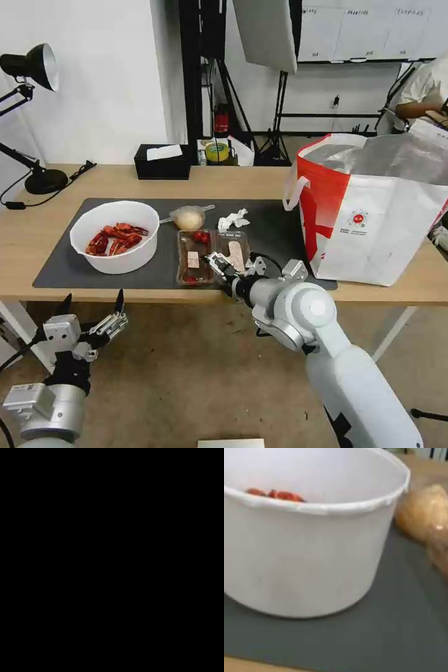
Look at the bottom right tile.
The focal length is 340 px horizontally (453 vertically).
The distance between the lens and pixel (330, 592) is 0.288 meters.
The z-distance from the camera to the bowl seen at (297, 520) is 0.239 meters.
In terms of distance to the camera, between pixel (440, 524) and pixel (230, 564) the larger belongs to pixel (440, 524).
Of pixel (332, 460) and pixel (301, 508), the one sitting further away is pixel (332, 460).
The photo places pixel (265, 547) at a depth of 0.252 meters.
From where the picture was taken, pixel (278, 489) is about 0.427 meters away.
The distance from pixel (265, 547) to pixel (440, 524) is 0.256 meters.
